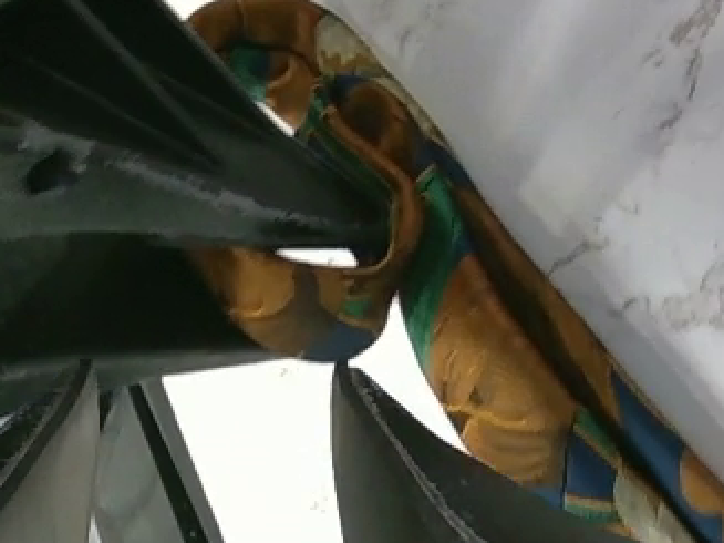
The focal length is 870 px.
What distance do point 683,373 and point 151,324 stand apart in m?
0.097

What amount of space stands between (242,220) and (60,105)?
0.123 feet

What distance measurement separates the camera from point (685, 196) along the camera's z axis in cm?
14.9

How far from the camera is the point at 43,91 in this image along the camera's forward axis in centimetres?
14.3

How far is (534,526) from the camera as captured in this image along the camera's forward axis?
0.082 meters

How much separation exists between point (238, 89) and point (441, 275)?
0.183 feet

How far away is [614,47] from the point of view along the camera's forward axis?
156mm

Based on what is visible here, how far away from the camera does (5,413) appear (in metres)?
0.156

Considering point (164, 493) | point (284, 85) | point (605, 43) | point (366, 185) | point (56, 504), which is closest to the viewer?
point (56, 504)

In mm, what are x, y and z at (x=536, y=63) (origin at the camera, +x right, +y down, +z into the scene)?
(32, -39, 170)

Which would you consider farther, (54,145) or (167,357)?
(167,357)

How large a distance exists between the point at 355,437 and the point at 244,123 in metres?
0.080

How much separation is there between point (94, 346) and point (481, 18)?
0.102 metres

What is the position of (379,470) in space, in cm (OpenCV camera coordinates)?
(0.2, 2.3, 10.2)

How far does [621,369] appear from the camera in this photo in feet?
0.528

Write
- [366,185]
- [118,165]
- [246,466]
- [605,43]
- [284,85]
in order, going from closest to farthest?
1. [118,165]
2. [605,43]
3. [366,185]
4. [284,85]
5. [246,466]

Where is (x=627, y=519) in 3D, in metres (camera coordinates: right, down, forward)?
(0.044, 0.042, 0.153)

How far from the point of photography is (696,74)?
144 millimetres

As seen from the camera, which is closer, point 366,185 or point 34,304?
point 34,304

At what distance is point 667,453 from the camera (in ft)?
0.489

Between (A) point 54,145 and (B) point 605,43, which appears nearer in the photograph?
(A) point 54,145

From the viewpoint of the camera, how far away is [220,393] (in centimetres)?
31.8

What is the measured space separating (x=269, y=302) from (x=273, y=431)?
124 millimetres
